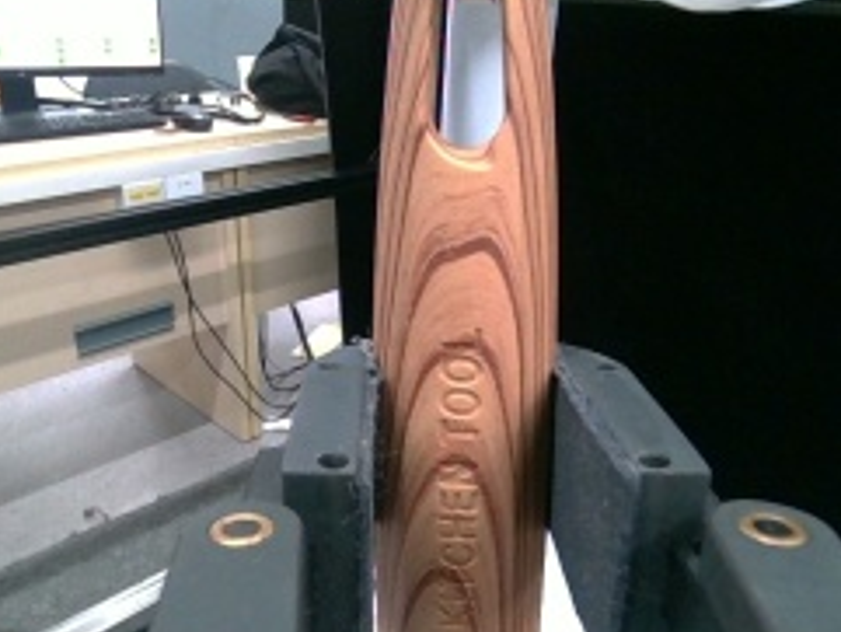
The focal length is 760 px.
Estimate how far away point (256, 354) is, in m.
1.750
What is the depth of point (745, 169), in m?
1.021
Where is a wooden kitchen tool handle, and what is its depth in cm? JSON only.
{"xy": [465, 420], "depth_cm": 9.6}
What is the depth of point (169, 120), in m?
1.597
